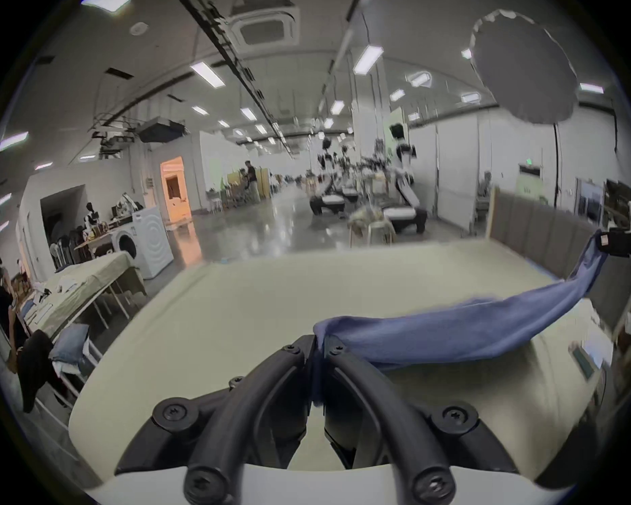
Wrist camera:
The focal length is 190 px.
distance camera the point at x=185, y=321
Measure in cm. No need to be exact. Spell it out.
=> Fifty-one centimetres.
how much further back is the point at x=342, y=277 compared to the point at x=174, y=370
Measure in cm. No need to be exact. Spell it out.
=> Thirty-seven centimetres.
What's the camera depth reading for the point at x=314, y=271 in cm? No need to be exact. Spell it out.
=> Seventy-seven centimetres.
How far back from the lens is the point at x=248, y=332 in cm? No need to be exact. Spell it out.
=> Forty-eight centimetres.
